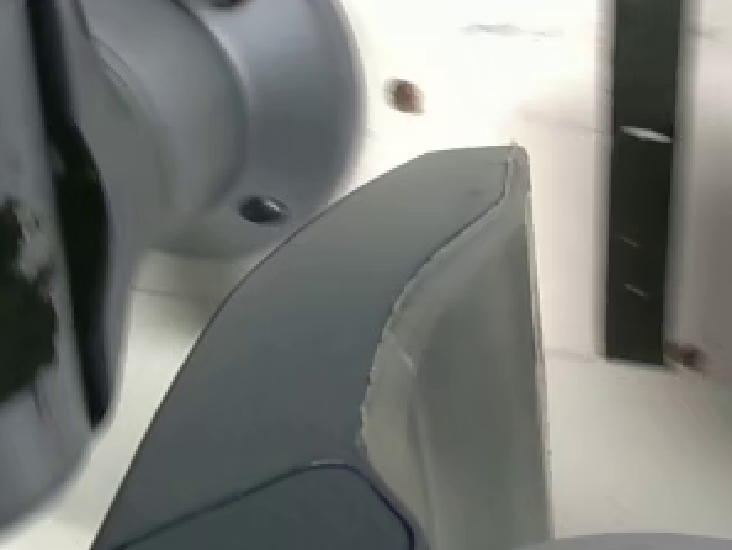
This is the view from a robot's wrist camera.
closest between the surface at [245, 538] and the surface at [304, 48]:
The surface at [245, 538]
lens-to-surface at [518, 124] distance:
9.5 inches
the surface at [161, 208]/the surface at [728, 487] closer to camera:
The surface at [161, 208]
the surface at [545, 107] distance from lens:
9.3 inches
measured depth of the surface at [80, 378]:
8.3 inches
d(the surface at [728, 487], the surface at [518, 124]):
4.9 inches
